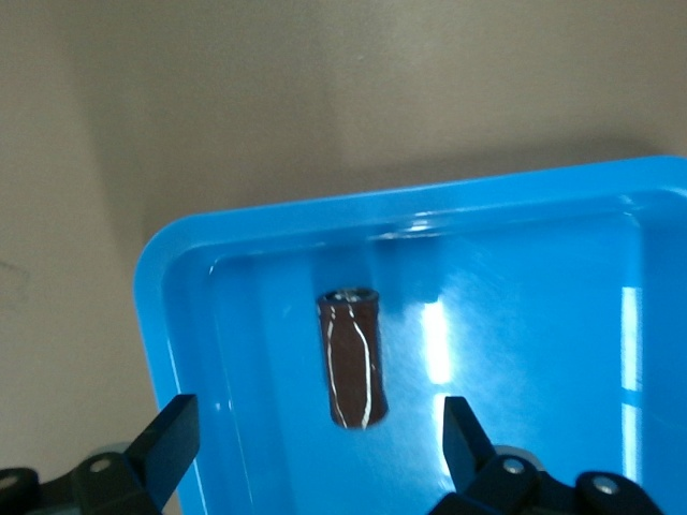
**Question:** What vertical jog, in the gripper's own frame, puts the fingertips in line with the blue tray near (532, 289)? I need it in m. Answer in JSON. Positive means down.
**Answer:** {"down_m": -0.045}

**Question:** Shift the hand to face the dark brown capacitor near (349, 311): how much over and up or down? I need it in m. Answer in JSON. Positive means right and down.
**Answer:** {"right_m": 0.011, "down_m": -0.038}

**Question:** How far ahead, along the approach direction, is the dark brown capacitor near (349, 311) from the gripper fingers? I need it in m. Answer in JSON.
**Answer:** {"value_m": 0.027}

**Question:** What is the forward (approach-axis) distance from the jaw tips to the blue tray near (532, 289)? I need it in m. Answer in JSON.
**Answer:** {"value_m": 0.048}

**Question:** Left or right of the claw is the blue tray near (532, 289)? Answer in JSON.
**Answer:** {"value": "right"}

